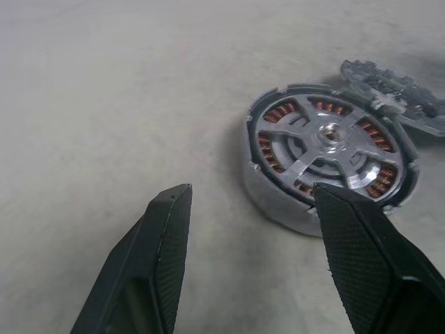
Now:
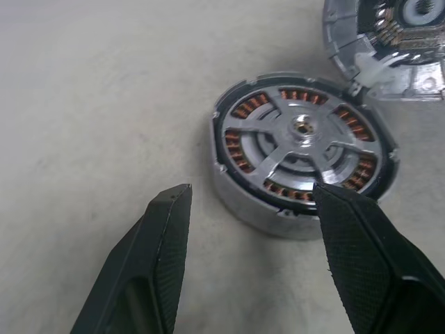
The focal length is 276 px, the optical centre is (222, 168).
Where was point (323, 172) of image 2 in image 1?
[349, 177]
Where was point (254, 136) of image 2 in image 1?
[284, 140]
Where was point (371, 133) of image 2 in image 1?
[392, 145]
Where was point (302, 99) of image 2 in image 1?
[327, 110]
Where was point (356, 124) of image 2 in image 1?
[378, 135]
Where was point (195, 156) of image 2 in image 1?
[221, 158]
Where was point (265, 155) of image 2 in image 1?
[294, 158]
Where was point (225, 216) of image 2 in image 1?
[250, 215]
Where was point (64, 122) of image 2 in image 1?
[96, 117]
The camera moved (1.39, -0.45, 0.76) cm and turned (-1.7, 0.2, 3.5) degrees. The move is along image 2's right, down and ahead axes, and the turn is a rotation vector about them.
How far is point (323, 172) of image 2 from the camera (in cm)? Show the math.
Same point in image 1: (349, 177)
Lens distortion: small
With the camera's turn undone = (349, 177) rotated by (1.7, -0.2, -3.5) degrees = (348, 161)
Parallax in x = 348 - 323 = 25 px
Pixels from centre = 348 - 222 = 126 px
Depth = (focal length * move right - pixels from centre * move ahead) / parallax = (276 * 1.39 - 126 * 0.76) / 25 = (383.64 - 95.76) / 25 = 287.88 / 25 = 11.5 cm
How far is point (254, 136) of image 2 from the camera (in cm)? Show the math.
Same point in image 1: (284, 140)
Lens distortion: small
With the camera's turn undone = (284, 140) rotated by (1.7, -0.2, -3.5) degrees = (281, 128)
Parallax in x = 281 - 254 = 27 px
Pixels from centre = 281 - 222 = 59 px
Depth = (focal length * move right - pixels from centre * move ahead) / parallax = (276 * 1.39 - 59 * 0.76) / 27 = (383.64 - 44.84) / 27 = 338.8 / 27 = 12.5 cm
